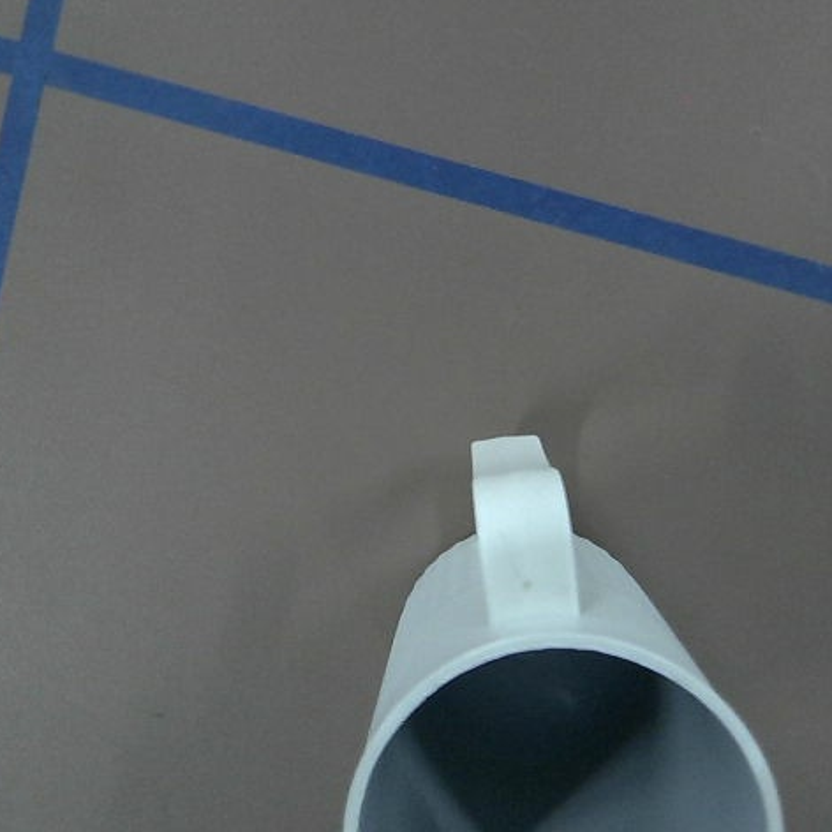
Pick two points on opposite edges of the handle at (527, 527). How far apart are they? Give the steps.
Real size: about 1.9 cm
Opposite edges: (476, 533), (571, 523)
Size in the image = sqrt((571 - 476)^2 + (533 - 523)^2) = 96 px
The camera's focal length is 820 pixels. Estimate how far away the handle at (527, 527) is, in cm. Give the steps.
Depth = focal length * real size / size in the image = 820 * 1.9 / 96 = 16.2 cm
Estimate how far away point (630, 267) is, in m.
0.23
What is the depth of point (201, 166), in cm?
23.8
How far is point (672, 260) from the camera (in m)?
0.23
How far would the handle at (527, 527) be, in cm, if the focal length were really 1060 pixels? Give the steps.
Depth = focal length * real size / size in the image = 1060 * 1.9 / 96 = 21.0 cm
